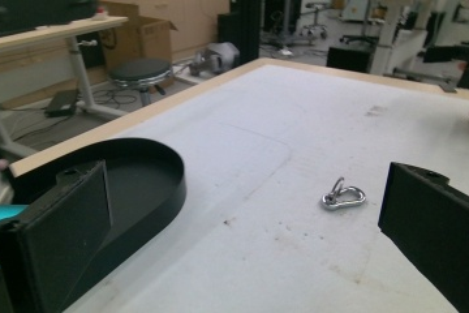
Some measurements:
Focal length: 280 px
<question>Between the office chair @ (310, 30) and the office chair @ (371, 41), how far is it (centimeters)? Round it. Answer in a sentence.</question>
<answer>From the office chair @ (371, 41) to the office chair @ (310, 30) it is 83 cm.</answer>
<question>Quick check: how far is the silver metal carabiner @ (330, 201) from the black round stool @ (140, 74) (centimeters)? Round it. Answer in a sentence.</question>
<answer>As the crow flies, the silver metal carabiner @ (330, 201) to the black round stool @ (140, 74) is 121 cm.</answer>
